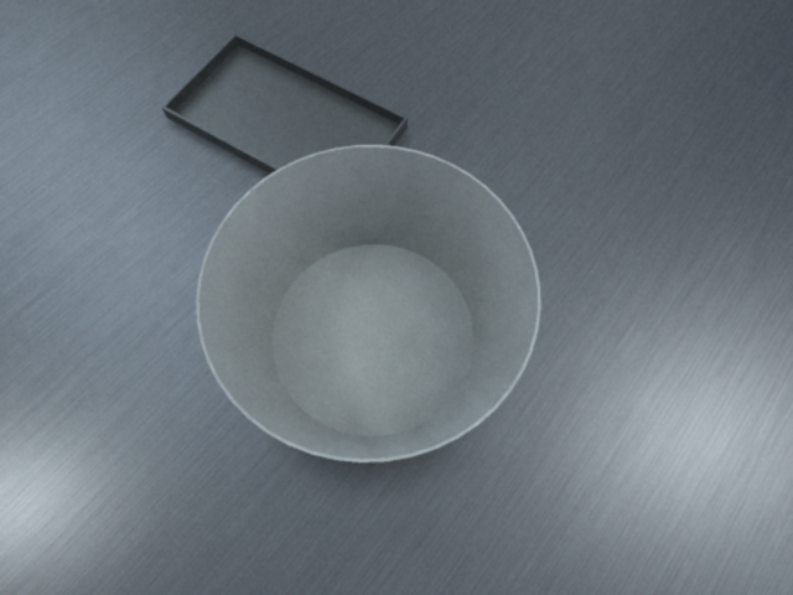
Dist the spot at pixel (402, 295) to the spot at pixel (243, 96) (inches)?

7.7

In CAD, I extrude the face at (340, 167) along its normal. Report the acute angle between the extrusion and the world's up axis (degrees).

76

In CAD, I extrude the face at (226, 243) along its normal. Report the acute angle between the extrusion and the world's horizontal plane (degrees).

13

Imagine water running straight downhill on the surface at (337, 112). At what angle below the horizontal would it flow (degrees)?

0

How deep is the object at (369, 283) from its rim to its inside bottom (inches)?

2.8

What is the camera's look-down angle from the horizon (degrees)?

68

